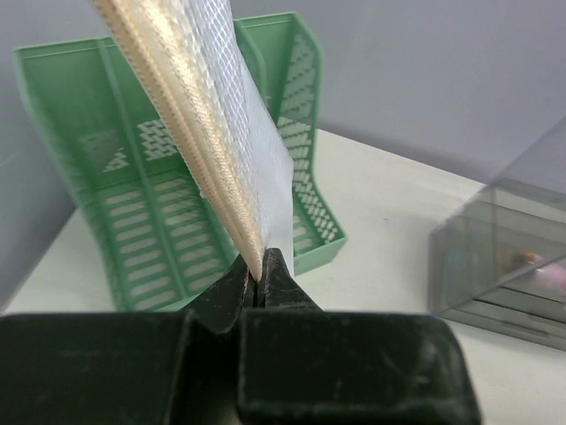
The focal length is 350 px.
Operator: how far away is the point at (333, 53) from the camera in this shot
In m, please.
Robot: 0.590 m.
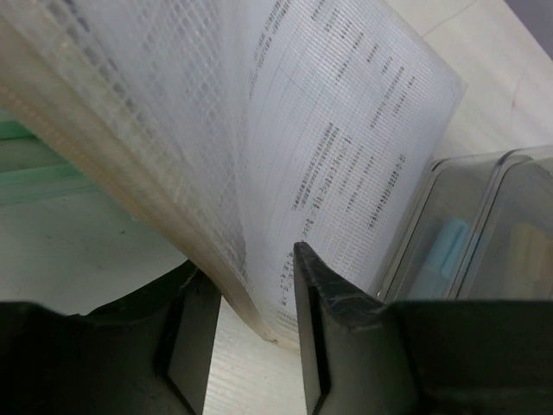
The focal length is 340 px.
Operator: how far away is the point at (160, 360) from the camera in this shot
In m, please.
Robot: 0.068 m.
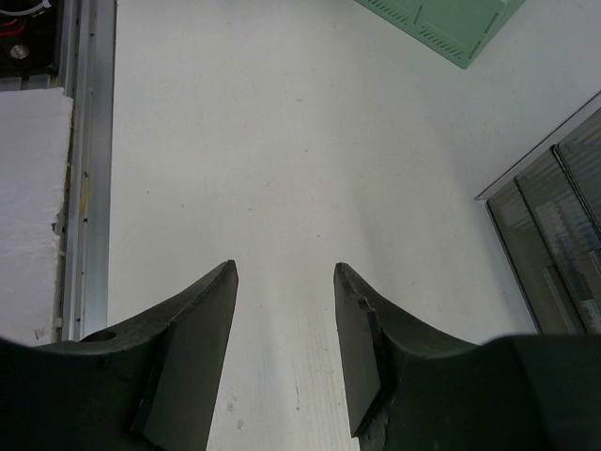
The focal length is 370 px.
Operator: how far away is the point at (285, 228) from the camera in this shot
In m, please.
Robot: 0.359 m.
